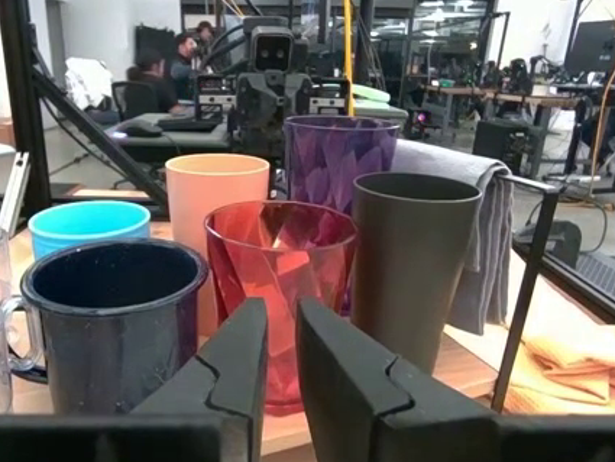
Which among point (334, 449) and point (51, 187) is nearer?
point (334, 449)

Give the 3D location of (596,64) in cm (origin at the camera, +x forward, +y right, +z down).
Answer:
(409.1, 227.9, -132.7)

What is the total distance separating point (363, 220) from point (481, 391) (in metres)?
0.17

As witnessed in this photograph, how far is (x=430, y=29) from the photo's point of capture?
4804mm

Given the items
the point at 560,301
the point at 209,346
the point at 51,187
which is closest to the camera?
the point at 209,346

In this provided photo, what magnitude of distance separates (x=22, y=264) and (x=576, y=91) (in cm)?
437.1

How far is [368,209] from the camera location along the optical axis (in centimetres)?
30.7

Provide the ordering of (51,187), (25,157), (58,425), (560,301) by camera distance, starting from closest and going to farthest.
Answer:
1. (58,425)
2. (560,301)
3. (25,157)
4. (51,187)

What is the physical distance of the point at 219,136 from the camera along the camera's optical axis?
3.781 ft

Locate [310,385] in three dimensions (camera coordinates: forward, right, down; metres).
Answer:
(0.091, 0.000, 0.030)

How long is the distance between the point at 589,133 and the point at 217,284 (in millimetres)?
4543

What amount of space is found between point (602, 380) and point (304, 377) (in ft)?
1.29

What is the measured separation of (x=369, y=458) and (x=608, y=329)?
0.45 metres

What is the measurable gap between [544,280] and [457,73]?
15.220ft

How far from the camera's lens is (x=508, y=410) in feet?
1.24

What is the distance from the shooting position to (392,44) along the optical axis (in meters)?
4.75

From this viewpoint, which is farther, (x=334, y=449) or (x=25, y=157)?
(x=25, y=157)

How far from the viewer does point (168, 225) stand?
711mm

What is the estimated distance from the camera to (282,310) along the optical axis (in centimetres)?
26.0

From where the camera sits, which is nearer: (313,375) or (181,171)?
(313,375)

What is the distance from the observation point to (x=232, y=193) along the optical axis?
0.32 metres

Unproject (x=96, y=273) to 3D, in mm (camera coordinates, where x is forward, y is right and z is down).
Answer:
(275, -131, 26)

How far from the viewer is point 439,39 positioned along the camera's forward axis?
481.3cm
